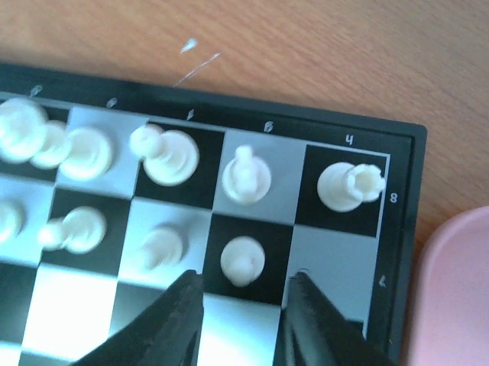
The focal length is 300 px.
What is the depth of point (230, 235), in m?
0.114
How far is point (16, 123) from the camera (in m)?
0.075
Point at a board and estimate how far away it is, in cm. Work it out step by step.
Position in the image: (65, 300)
Edges: (26, 215), (416, 215)
Size in the image = 416 - 26 = 390 px
Actual size: about 15.2 cm
Distance from the camera = focal length * actual size / size in the image = 300 * 15.2 / 390 = 11.7 cm
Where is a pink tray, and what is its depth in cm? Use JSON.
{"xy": [447, 329], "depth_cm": 12.3}
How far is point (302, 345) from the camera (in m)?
0.078
